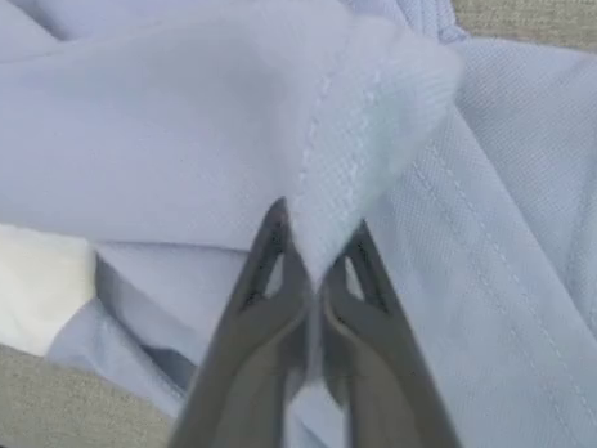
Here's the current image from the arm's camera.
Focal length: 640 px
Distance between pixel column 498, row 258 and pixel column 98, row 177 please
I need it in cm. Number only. 9.4
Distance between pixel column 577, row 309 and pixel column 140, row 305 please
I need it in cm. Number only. 11.4
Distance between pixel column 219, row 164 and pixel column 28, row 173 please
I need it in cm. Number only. 5.1
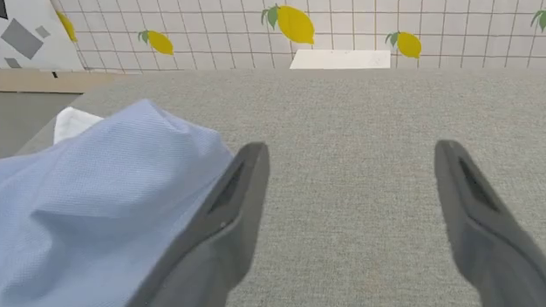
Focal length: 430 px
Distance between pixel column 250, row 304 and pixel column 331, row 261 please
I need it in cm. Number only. 5.2
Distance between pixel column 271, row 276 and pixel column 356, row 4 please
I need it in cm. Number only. 77.0
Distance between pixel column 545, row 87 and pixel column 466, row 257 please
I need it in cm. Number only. 37.1
